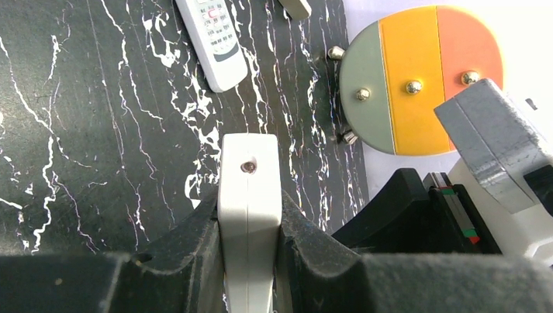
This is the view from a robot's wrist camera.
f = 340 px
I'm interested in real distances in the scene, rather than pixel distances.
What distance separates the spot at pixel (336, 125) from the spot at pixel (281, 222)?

527mm or so.

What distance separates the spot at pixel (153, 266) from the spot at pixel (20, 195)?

154mm or so.

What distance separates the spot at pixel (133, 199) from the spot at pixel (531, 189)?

223mm or so.

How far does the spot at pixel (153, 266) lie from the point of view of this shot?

Its depth is about 67mm.

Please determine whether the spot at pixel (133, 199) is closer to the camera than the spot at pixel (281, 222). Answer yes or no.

no

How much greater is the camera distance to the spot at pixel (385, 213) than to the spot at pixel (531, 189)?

It's 67mm deeper.

